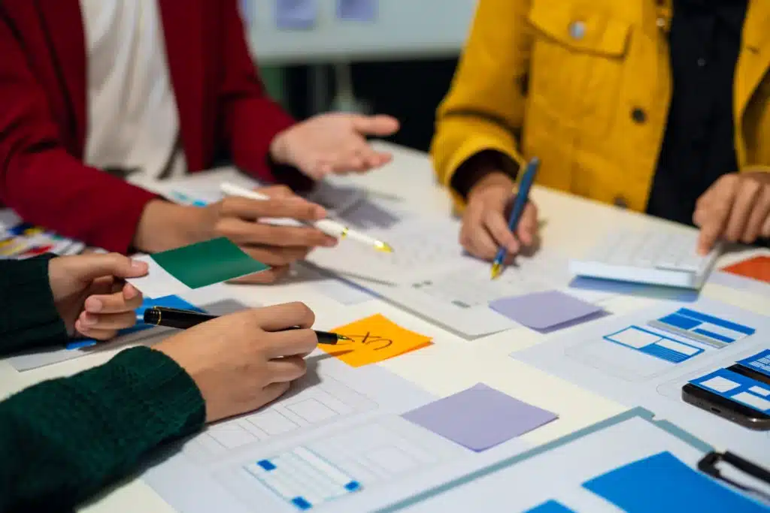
Input: How much does the black pen @ 201,317 measure along its longest side?
Output: about 0.146 m
Input: What depth would a depth sensor at the camera report for the white calculator?
Output: about 1.014 m
